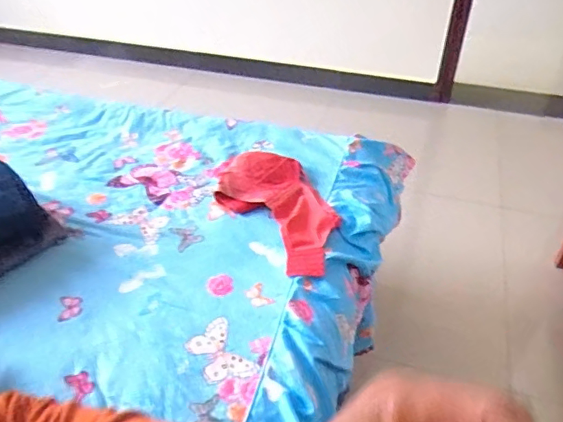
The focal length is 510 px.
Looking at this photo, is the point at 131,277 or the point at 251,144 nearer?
the point at 131,277

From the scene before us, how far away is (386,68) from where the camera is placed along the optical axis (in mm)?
2669

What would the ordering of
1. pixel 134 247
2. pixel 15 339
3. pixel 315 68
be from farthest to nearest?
pixel 315 68
pixel 134 247
pixel 15 339

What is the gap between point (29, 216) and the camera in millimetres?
1053

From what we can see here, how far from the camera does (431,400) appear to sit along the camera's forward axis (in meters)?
0.192

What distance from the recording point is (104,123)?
1.479 m

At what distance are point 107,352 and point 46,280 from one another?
247 millimetres

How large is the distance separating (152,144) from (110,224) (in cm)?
34.3

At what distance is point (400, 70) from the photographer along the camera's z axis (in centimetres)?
263.9

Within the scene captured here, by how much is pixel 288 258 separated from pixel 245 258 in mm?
86

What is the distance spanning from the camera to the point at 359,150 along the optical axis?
1.257 metres

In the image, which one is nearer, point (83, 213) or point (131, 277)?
point (131, 277)

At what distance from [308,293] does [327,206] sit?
23.2 cm

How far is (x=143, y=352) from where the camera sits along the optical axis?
0.842 meters

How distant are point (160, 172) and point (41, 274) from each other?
1.238 feet

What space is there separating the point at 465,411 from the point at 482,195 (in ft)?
6.959

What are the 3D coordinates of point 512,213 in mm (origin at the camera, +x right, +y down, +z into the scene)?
(975, 12, 2132)

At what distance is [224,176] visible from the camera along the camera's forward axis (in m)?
1.133

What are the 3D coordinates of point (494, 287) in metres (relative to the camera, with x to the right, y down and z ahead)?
(0.948, 0.341, 2.249)

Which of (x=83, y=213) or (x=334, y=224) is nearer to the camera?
(x=334, y=224)

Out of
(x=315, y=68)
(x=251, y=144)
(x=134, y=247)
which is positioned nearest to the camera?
(x=134, y=247)

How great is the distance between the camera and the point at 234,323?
870mm

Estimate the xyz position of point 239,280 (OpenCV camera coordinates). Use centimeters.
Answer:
(-7.9, 13.0, 94.5)
